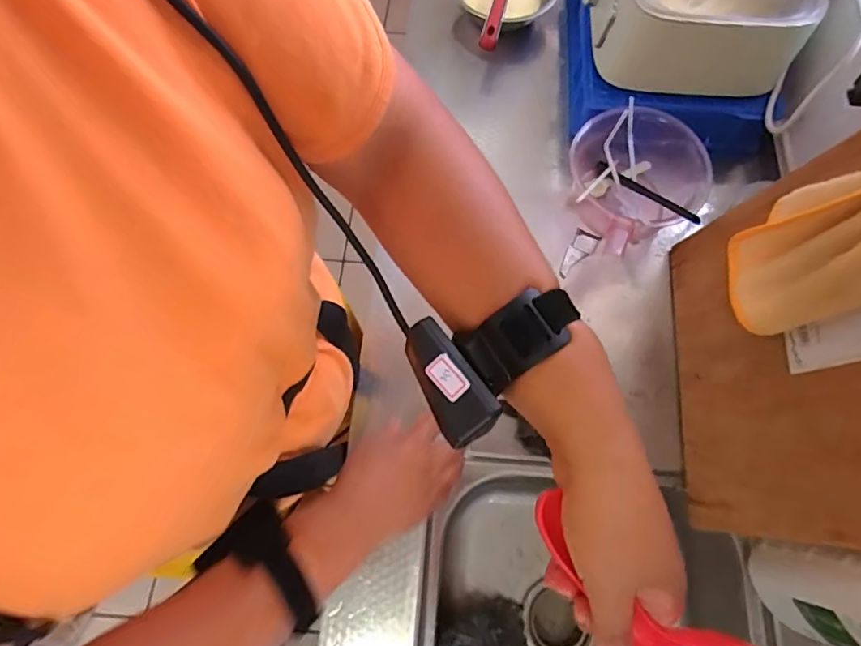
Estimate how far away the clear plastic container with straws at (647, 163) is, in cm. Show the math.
Edges: (571, 207), (700, 140)
Actual size ≈ 18.7 cm
Apparent size = √((700 − 571)² + (207 − 140)²) = 145 px
Focal length ≈ 510 px
Depth = focal length × actual size / apparent size = 510 × 18.7 / 145 = 65.8 cm
